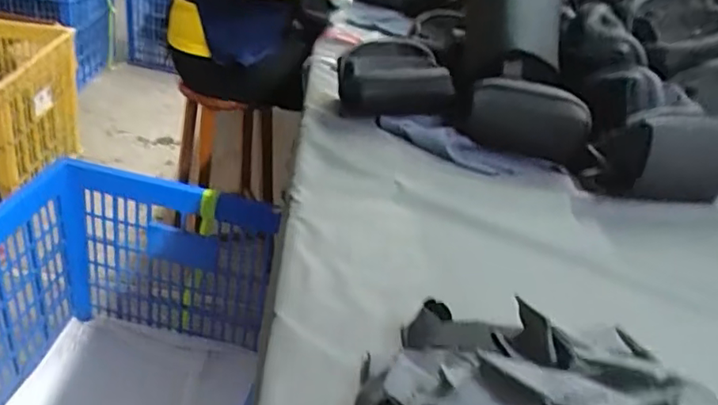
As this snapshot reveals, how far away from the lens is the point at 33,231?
52.77 inches

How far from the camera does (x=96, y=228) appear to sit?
1495mm

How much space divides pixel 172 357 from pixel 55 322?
0.33 metres

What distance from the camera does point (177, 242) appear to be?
4.820 feet

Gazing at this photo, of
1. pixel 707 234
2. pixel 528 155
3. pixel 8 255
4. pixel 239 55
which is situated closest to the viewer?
pixel 707 234

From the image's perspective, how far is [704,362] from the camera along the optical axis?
729 millimetres

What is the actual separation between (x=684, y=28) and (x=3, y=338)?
1.49 meters

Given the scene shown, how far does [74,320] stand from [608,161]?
1.39 m

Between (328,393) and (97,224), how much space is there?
1191 millimetres

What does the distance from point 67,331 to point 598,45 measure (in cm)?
144.2

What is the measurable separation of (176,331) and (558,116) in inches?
44.49

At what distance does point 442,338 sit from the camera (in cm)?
54.7

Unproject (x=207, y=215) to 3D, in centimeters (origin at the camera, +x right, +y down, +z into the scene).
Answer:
(-36.8, 3.0, 139.8)

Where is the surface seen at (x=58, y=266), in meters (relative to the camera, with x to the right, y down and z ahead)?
(-0.805, 0.172, 1.486)

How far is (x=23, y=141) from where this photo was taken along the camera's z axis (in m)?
2.13

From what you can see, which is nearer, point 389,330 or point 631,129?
point 389,330

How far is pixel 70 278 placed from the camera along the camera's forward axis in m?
1.56

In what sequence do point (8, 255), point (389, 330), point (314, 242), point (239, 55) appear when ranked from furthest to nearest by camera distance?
point (239, 55)
point (8, 255)
point (314, 242)
point (389, 330)

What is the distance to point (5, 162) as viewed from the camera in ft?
6.58

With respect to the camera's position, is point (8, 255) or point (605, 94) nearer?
point (605, 94)

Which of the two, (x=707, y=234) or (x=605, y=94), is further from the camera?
(x=605, y=94)

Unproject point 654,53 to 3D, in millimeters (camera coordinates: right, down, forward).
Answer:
(463, -237, 1053)

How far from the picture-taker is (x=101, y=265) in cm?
154.7
